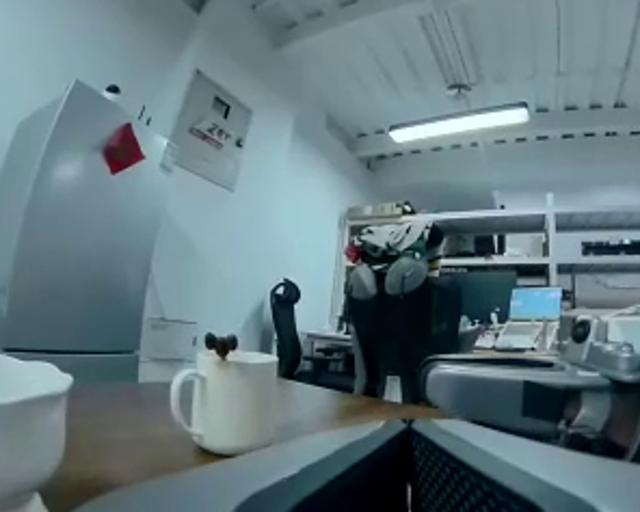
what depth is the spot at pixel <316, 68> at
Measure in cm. 264.9
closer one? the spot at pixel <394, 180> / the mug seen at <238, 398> mug seen at <238, 398>
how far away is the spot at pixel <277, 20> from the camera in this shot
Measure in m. 2.224
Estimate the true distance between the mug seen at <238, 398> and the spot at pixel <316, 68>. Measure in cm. 292.4
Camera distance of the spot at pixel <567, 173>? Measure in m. 2.612
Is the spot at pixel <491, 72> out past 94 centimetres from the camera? yep
